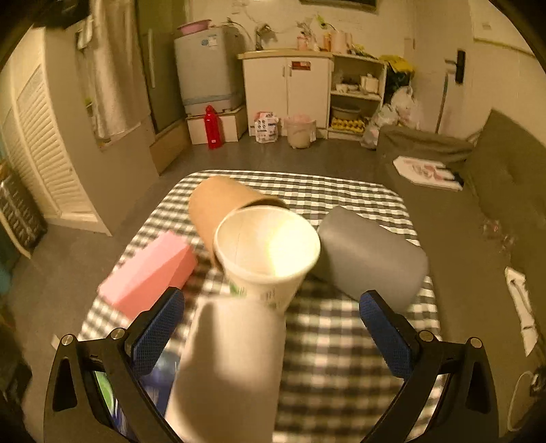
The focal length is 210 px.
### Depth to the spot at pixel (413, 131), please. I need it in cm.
75.7 cm

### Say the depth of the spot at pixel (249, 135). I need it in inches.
71.9 in

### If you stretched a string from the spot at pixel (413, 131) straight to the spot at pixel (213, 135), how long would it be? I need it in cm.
150.9 cm

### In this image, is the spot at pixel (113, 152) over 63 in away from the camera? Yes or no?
no

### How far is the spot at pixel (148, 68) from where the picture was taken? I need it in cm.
98.3 cm

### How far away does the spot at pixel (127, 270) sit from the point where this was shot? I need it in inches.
6.0 in

